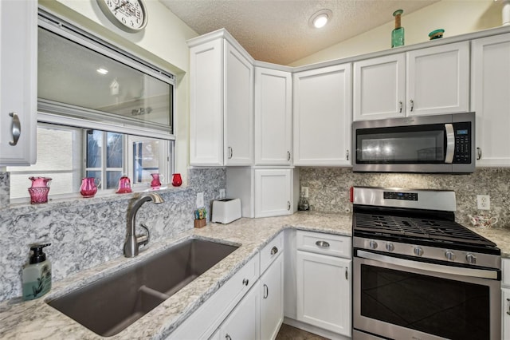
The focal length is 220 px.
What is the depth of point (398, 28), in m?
1.867
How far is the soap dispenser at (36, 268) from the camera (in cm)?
85.1
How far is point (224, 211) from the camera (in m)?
1.892
